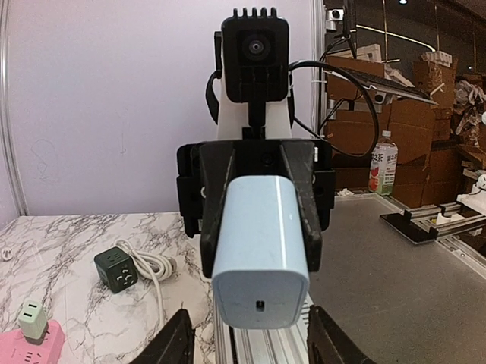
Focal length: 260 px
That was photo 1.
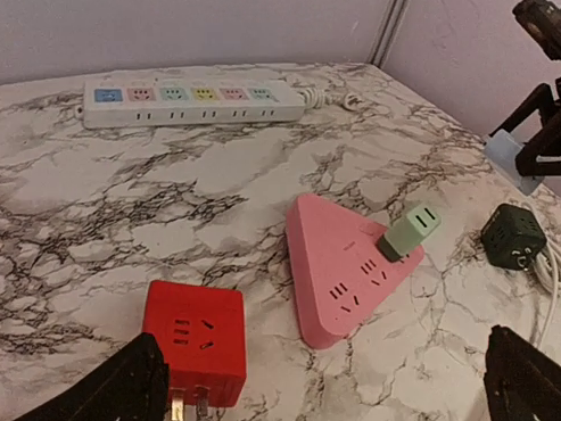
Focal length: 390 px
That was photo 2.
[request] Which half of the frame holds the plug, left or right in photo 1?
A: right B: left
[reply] B
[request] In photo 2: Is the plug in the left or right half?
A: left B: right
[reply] B
